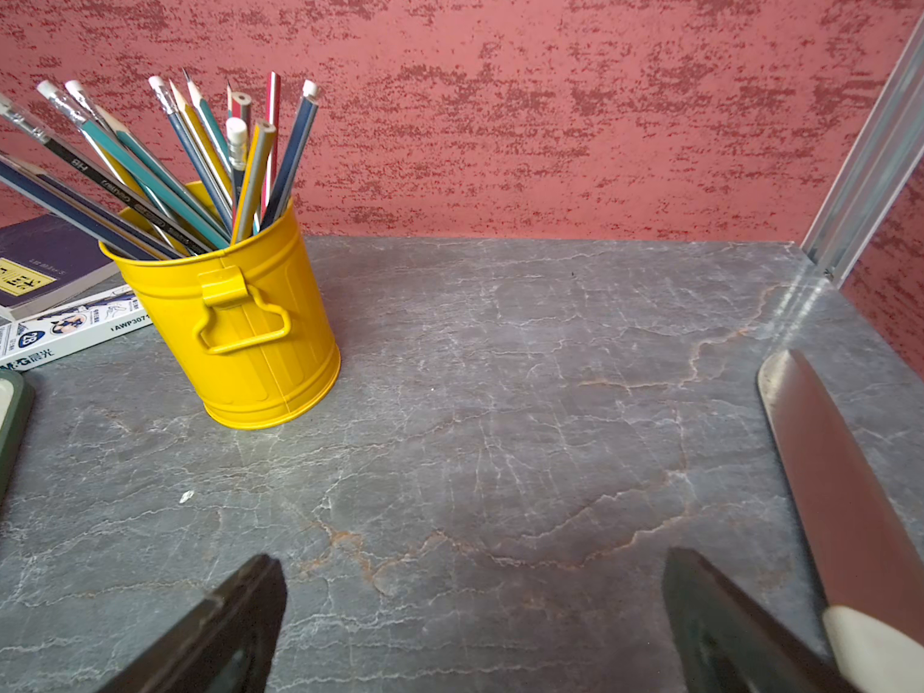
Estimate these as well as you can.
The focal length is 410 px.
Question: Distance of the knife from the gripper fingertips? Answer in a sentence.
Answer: Distance is 0.194 m.

